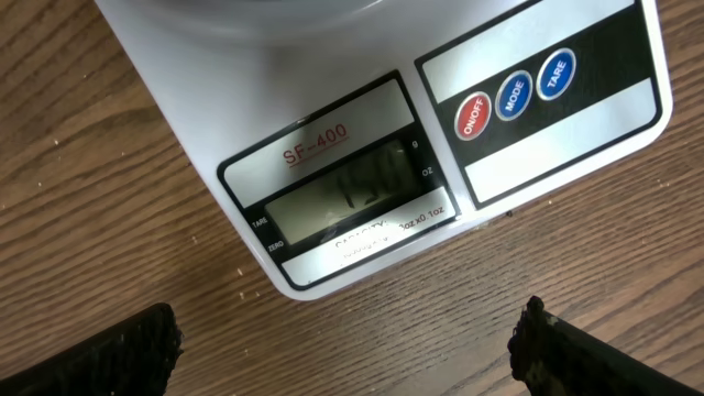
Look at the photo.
1. How far is the surface at column 32, row 127 from me, looking through this camera? Report lengths in centimeters. Number only.
13.8
2. How far is the surface at column 239, row 105 from me, looking through this camera? Report lengths in centimeters. Number only.
11.3
3. How far is the surface at column 186, row 209 from me, looking through this camera? Report lengths in centimeters. Number only.
14.5
4. How far is the surface at column 485, row 186 from me, looking through this camera? Report lengths in centimeters. Number only.
12.4
5. How far is the surface at column 178, row 231 from me, looking through this camera? Report lengths in centimeters. Number only.
14.7
